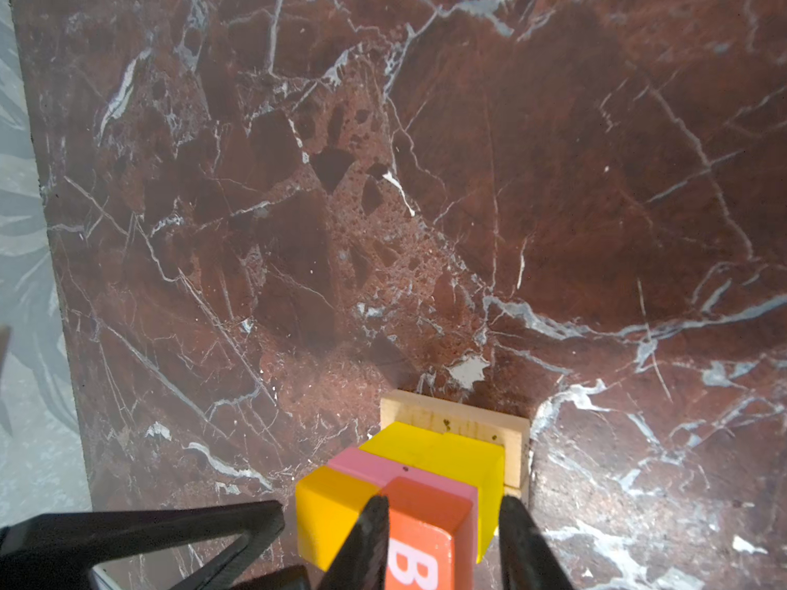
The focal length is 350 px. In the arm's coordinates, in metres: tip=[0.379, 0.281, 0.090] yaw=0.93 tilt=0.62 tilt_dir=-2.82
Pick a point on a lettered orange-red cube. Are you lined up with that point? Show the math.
Lettered orange-red cube: at (429, 536)
Spot straight below the gripper: (516, 415)
Error right in the picture ≈ -0.005 m
Error up in the picture ≈ -0.011 m
Picture right, in the arm's axes = (cos(yaw), sin(yaw)) = (cos(0.93), sin(0.93)) = (0.598, 0.802)
Picture up, in the arm's axes = (-sin(yaw), cos(yaw)) = (-0.802, 0.598)
Move = error right · picture right + error up · picture up = -0.005 · (0.598, 0.802) + (-0.011) · (-0.802, 0.598) = (0.006, -0.011) m
New position = tip + move = (0.379, 0.281) + (0.006, -0.011) = (0.385, 0.270) m
Length of the move = √(0.006² + (-0.011)²) = 0.013 m
Lined up (within 0.02 m)? 0.013 < 0.02, so yes
